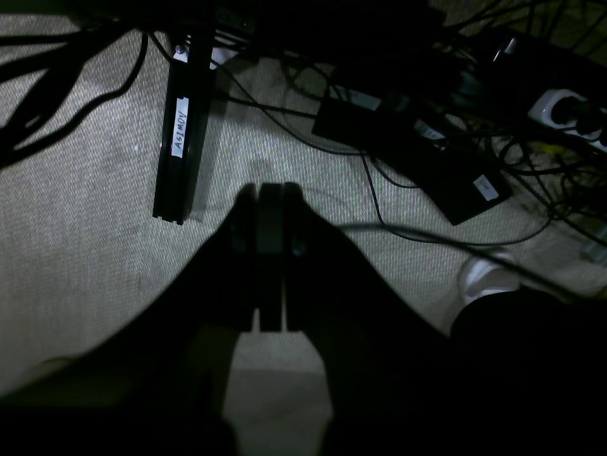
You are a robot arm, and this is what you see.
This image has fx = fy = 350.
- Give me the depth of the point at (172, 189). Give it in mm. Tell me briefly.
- Its depth is about 619 mm.
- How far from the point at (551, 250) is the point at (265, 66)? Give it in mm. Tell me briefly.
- Close to 600 mm.
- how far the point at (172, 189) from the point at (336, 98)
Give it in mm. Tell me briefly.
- approx 326 mm
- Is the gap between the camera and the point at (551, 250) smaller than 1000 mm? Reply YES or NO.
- YES
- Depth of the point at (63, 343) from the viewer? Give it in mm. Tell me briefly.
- Somewhere near 872 mm.
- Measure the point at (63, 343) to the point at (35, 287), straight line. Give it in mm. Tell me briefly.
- approx 183 mm
